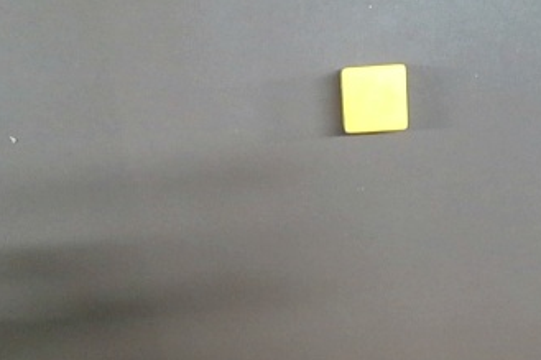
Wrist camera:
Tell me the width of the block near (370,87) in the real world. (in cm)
5
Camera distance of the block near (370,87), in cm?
49
